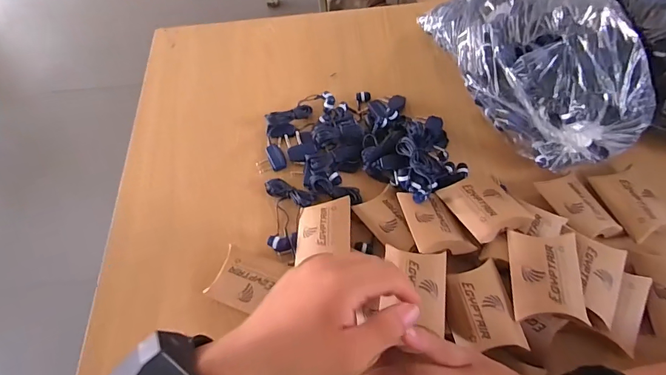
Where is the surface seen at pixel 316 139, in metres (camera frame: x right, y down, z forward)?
(-0.019, -0.053, 0.448)

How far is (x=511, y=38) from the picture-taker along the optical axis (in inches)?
15.84

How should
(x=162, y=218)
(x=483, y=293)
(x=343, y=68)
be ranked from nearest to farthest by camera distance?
(x=483, y=293) → (x=162, y=218) → (x=343, y=68)

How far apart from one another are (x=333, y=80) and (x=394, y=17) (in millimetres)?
150

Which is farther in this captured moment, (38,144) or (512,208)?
(38,144)

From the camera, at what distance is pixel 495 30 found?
41.6 centimetres

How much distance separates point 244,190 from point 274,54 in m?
0.237

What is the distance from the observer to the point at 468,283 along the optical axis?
0.350 metres

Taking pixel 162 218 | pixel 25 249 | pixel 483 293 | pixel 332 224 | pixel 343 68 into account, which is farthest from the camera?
pixel 25 249

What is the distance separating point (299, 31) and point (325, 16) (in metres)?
0.047

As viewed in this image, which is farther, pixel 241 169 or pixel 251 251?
pixel 241 169

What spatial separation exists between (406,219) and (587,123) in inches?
7.55

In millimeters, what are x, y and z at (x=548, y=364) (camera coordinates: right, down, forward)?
(181, 149, 337)

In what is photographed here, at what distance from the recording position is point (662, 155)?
1.484ft

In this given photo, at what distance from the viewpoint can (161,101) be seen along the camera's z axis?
0.529 m

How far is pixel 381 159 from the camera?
43.0 cm

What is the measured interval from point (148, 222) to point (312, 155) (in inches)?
7.54

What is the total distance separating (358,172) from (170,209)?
0.697ft

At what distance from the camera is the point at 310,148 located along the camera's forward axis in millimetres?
457

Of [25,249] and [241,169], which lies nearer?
[241,169]

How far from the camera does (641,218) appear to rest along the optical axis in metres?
0.389

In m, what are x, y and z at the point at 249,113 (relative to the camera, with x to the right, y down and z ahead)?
(-0.108, -0.095, 0.516)

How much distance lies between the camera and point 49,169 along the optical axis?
61.68 inches
